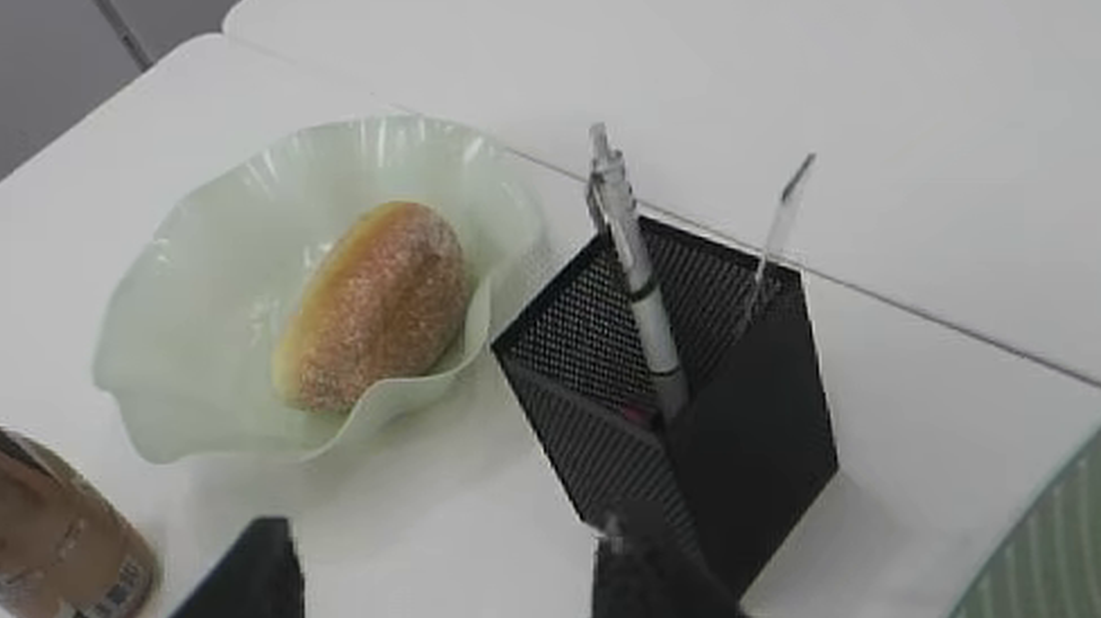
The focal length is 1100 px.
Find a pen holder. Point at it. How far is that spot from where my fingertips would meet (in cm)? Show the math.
Where the fingertips would meet: pixel (440, 544), depth ≈ 12.1 cm
Pen holder: pixel (734, 470), depth ≈ 35.0 cm
Forward = object depth - fingertip depth = 35.0 - 12.1 = 22.9 cm
Right of the fingertips ≈ 9.0 cm
Down from the fingertips ≈ 2.4 cm
Total distance = √(forward² + right² + down²) = √(22.9² + 9.0² + 2.4²) = 24.7 cm
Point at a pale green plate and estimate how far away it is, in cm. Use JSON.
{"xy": [199, 312], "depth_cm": 56.8}
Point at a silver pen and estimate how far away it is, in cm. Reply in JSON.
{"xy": [610, 192], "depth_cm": 36.5}
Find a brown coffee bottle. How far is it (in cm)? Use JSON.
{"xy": [3, 508], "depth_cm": 42.1}
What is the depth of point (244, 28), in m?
0.831
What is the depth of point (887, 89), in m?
0.535
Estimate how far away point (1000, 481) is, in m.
0.384
